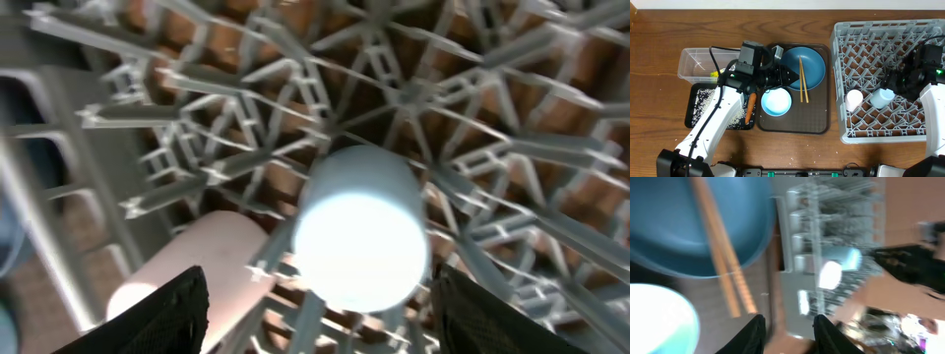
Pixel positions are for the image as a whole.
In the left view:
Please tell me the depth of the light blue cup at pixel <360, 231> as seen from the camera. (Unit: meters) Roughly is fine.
0.14 m

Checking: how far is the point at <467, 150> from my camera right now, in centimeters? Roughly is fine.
21 cm

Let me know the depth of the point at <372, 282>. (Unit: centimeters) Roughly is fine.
14 cm

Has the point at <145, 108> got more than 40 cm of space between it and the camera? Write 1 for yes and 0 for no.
0

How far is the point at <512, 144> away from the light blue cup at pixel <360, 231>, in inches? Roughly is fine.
5 in

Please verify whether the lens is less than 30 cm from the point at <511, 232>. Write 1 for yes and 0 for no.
1

